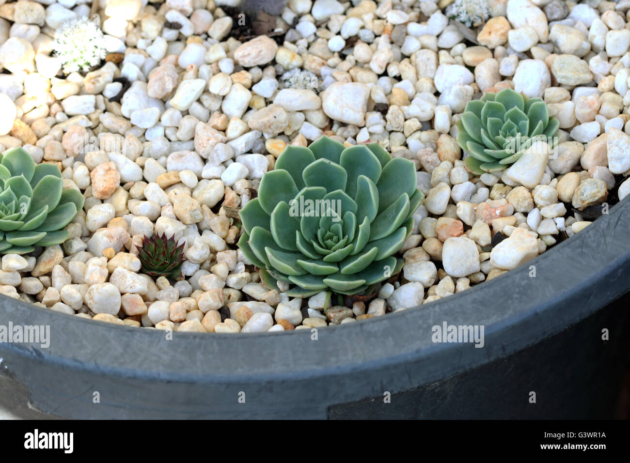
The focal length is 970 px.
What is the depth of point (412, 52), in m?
0.814
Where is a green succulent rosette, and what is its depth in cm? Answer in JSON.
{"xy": [330, 218], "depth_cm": 65.0}
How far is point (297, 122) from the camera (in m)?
0.770
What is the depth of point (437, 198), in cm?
70.0
